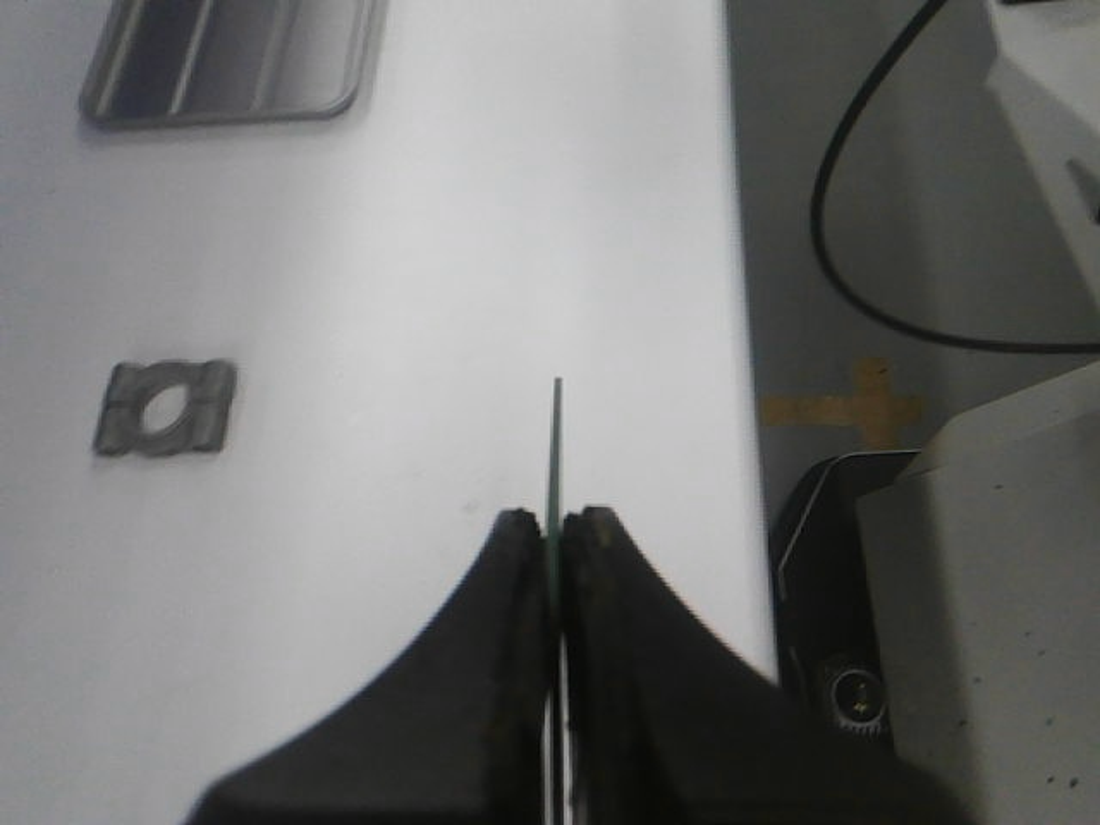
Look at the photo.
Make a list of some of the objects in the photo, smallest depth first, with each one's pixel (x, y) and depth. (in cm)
1. gray metal block: [201, 427]; 34.7 cm
2. gray tray: [157, 62]; 44.6 cm

